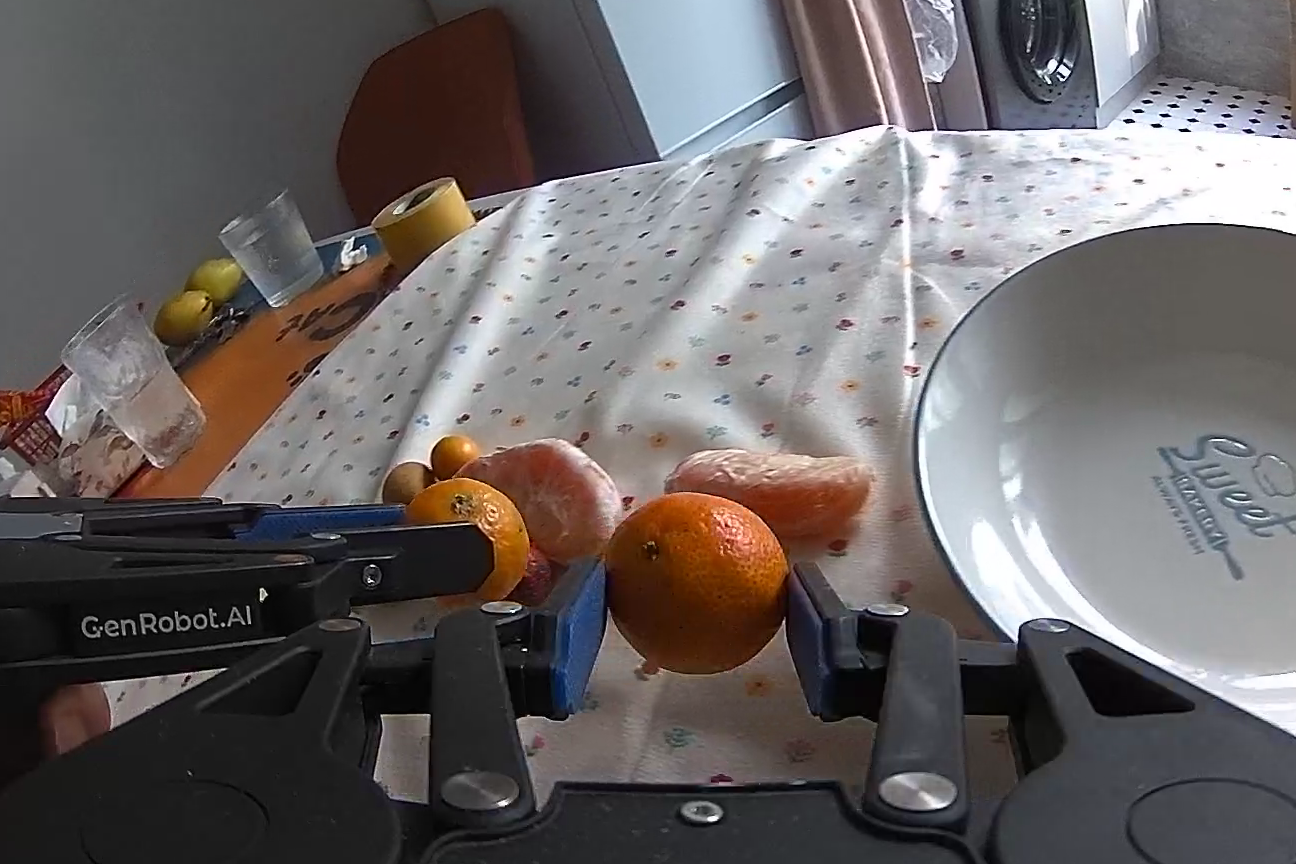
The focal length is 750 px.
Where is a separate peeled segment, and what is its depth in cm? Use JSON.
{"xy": [798, 493], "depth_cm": 23.5}
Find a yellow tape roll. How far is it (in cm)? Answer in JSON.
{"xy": [426, 217], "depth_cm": 56.1}
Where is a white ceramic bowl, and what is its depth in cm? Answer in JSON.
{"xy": [1198, 443], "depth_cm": 20.6}
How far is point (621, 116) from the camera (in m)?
1.035
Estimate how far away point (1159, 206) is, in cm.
32.0
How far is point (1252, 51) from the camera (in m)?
1.773
